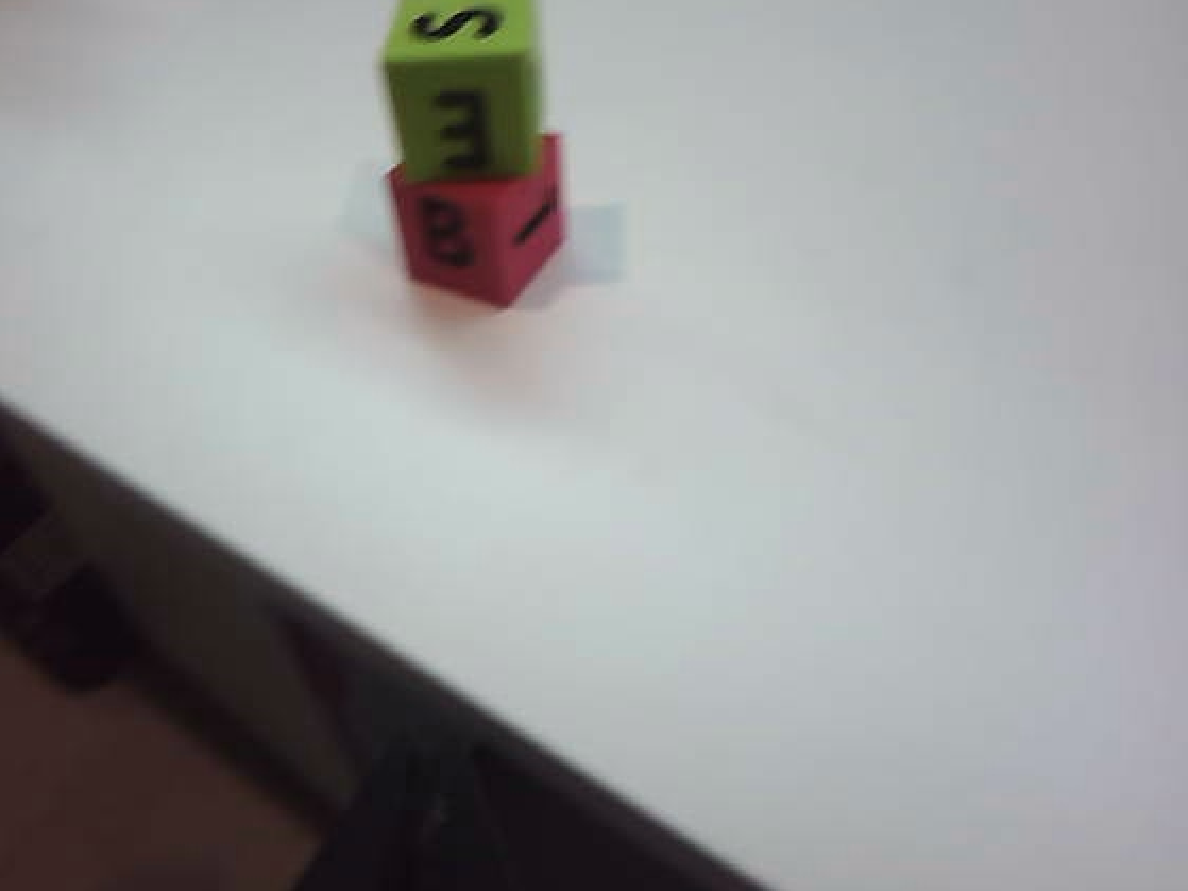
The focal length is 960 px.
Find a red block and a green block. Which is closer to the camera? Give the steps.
Red block: at (477, 237), depth ≈ 36.3 cm
Green block: at (462, 81), depth ≈ 32.8 cm
Compare the depths: 32.8 < 36.3
Closer to the camera: green block
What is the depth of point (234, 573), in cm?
32.3
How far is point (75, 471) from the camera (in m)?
0.360
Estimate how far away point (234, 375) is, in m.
0.372
